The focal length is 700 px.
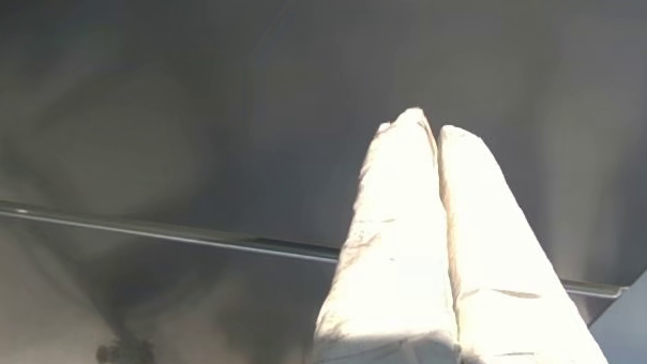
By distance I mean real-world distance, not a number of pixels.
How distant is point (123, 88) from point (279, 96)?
0.05 meters

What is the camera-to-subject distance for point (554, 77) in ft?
0.63

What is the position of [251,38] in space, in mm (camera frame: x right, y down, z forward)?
(-21, -42, 203)

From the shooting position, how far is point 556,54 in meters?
0.18

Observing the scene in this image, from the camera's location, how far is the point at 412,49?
0.19 meters

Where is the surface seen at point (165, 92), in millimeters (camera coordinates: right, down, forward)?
(-52, -30, 236)

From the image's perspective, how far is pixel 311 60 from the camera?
20.6cm

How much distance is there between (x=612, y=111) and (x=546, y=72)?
2.6 cm

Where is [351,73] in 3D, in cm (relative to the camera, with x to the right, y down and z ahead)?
(0.9, -3.2, 20.7)

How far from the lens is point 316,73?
21.0 cm

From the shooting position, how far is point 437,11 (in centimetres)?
17.8

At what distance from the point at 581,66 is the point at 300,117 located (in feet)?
0.30

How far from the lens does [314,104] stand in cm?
22.6

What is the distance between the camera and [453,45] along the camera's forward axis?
0.19m

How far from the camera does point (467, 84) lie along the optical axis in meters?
0.20

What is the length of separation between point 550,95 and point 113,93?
0.14m
